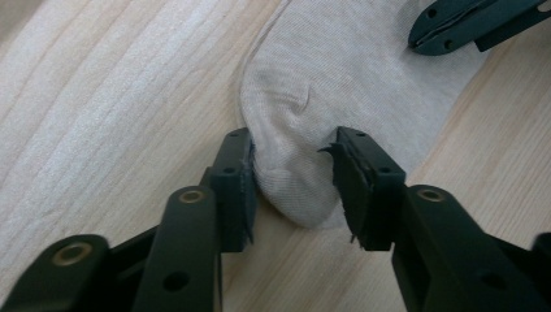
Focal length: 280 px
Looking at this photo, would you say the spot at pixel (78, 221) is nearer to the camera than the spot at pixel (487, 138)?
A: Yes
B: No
A
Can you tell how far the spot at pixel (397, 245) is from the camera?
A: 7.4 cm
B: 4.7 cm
A
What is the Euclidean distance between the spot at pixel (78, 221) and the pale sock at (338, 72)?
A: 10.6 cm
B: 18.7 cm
A
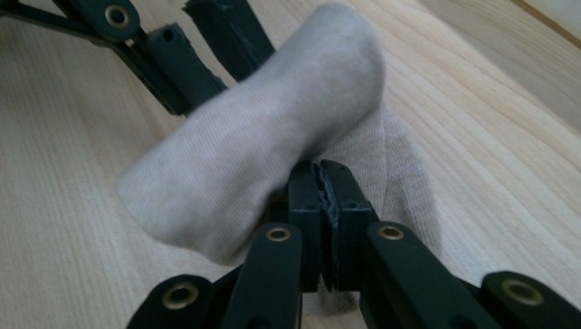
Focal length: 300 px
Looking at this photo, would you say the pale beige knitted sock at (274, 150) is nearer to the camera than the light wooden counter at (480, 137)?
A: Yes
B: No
A
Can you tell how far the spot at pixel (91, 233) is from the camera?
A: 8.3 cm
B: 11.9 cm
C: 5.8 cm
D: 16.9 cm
B
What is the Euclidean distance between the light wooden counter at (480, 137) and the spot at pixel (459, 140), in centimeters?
0.9 cm.
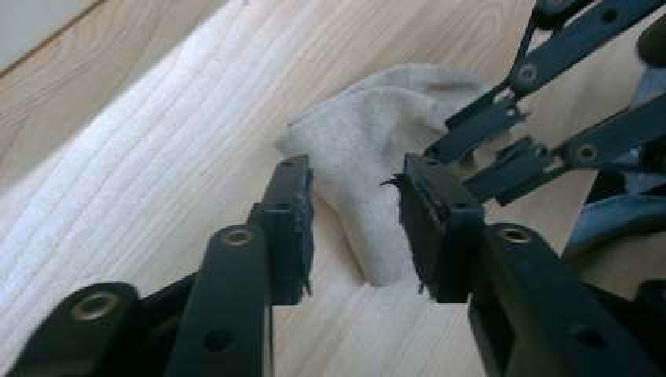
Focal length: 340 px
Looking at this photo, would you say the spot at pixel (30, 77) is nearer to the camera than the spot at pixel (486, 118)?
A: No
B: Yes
A
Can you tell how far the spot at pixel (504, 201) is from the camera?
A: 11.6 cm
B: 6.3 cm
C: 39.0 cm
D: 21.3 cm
A
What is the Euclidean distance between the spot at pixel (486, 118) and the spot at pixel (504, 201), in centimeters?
2.9 cm.
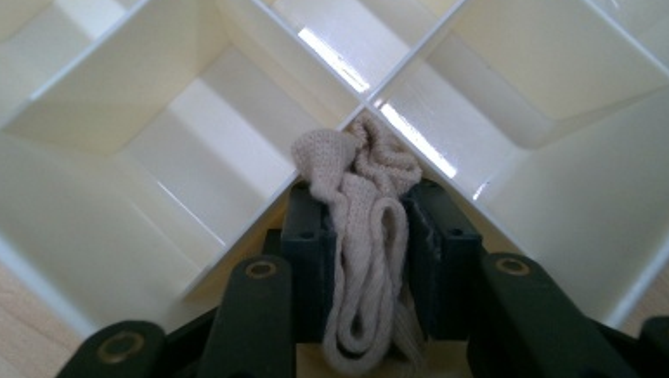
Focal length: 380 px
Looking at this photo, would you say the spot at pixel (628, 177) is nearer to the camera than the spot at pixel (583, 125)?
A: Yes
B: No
A
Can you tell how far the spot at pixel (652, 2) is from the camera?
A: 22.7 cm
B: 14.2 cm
B
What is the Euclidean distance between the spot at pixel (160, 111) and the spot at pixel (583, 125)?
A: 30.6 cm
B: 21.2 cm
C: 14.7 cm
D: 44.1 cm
C
